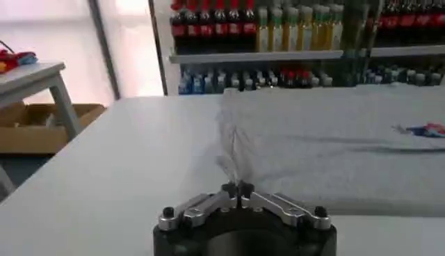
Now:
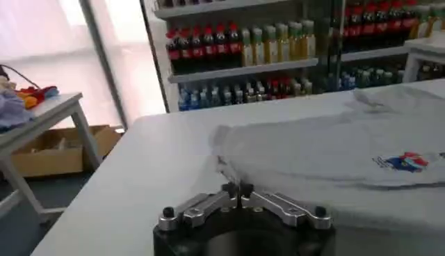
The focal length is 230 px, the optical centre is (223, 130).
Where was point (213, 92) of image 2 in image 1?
[220, 78]
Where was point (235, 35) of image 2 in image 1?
[251, 13]
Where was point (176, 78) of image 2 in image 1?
[178, 58]
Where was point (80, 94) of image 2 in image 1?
[62, 65]
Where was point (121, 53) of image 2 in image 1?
[120, 26]
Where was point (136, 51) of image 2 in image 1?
[137, 25]
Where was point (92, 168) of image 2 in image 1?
hidden
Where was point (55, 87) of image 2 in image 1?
[33, 53]
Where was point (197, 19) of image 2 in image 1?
out of view
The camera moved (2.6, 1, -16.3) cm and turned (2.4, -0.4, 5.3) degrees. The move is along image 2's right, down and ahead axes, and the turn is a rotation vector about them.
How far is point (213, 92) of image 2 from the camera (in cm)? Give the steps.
Same point in image 1: (220, 78)
Lens distortion: small
Without the rotation = (220, 78) rotated by (-2.4, 0.4, -5.3) degrees = (217, 88)
Shift in x = 217 - 213 = 4 px, too small to triangulate
Depth: about 144.2 cm
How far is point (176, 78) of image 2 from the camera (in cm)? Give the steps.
Same point in image 1: (178, 58)
Lens distortion: small
Without the rotation = (178, 58) rotated by (-2.4, 0.4, -5.3) degrees = (174, 73)
Shift in y = 73 - 78 = -5 px, too small to triangulate
Depth: about 137.7 cm
